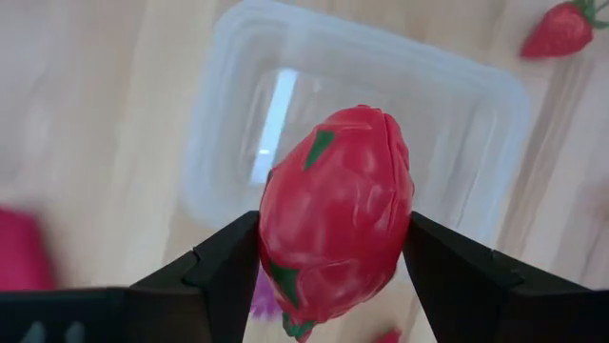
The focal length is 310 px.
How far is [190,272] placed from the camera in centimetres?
6.4

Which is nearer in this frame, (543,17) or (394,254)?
(394,254)

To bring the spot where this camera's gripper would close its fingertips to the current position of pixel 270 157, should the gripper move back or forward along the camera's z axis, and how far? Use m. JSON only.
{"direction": "forward", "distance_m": 0.107}

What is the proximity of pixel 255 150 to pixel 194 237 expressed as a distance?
78 mm

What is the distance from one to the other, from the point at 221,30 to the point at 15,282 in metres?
0.222

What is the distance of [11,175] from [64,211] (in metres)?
0.042

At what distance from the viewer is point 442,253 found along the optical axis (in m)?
0.079

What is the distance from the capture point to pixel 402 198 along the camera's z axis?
90 millimetres

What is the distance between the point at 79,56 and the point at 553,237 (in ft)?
1.183

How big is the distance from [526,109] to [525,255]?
0.108 m

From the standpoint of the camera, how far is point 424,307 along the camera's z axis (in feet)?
0.294

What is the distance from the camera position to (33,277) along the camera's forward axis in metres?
0.209

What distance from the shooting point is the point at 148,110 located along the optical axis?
21.1cm

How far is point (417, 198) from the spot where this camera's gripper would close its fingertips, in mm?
131

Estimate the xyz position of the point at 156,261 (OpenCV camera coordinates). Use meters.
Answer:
(-0.110, 0.064, 0.224)

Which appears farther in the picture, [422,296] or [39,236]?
[39,236]

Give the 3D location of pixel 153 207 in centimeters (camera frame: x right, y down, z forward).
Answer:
(-11.0, 2.3, 22.0)

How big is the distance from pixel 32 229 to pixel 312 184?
23.0cm

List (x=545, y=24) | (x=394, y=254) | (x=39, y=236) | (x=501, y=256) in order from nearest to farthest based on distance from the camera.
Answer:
(x=501, y=256) → (x=394, y=254) → (x=545, y=24) → (x=39, y=236)

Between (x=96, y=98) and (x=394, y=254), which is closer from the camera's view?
(x=394, y=254)

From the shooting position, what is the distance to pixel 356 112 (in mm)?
99

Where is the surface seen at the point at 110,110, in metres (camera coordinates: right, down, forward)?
(-0.136, -0.044, 0.211)

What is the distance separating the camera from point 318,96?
21.1cm

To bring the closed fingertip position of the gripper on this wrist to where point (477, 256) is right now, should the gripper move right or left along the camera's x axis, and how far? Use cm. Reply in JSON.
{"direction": "right", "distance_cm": 2.9}

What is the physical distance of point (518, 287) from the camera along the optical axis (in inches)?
2.26

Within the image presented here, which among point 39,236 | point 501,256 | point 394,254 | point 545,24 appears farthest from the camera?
point 39,236

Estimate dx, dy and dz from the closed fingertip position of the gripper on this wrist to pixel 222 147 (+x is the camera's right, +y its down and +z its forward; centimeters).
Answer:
(-6.9, -3.8, 10.5)
